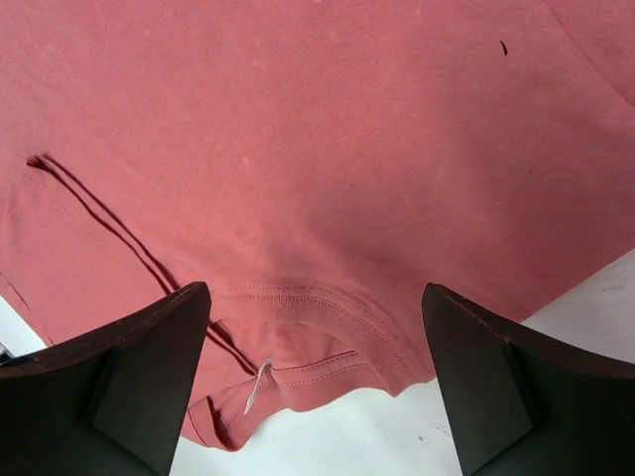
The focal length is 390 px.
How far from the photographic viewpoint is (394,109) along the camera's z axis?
0.506 ft

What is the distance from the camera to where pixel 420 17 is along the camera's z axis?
138 mm

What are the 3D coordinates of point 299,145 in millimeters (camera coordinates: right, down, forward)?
(-7, -40, 173)

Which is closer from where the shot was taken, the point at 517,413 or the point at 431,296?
the point at 517,413

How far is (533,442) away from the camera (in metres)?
0.072

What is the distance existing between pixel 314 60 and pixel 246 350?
0.172 m

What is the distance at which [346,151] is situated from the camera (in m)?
0.167

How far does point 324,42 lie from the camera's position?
0.498ft

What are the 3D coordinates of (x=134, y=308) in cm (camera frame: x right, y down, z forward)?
(-12.1, 4.9, 26.1)

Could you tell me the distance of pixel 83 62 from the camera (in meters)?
0.191

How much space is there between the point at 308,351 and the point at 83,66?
187 mm

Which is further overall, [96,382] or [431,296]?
[431,296]

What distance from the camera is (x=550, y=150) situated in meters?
0.143

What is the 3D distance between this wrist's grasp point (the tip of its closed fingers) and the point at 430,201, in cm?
6.3

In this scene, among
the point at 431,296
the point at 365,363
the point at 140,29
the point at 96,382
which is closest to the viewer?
the point at 96,382

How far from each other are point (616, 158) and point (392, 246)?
0.089 metres

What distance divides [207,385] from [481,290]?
0.634 feet

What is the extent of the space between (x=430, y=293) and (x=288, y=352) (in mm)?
107

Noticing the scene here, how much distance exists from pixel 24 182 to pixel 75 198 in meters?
0.041

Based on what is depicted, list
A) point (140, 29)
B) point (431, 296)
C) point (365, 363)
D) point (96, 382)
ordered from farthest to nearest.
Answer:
point (365, 363) > point (140, 29) > point (431, 296) > point (96, 382)

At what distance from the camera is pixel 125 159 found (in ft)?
0.685

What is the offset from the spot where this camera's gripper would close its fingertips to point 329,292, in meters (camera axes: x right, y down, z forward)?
(0.008, 0.007, 0.050)

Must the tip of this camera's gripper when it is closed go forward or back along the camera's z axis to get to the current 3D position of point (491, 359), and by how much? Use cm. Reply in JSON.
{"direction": "back", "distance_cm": 6.0}

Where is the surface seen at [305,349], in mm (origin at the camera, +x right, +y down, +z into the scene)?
(-5, 63, 216)

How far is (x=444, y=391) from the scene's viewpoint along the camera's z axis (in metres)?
0.125

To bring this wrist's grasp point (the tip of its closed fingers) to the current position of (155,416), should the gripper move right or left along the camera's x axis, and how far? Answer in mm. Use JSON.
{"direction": "left", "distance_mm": 42}

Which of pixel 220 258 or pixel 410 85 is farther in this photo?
pixel 220 258
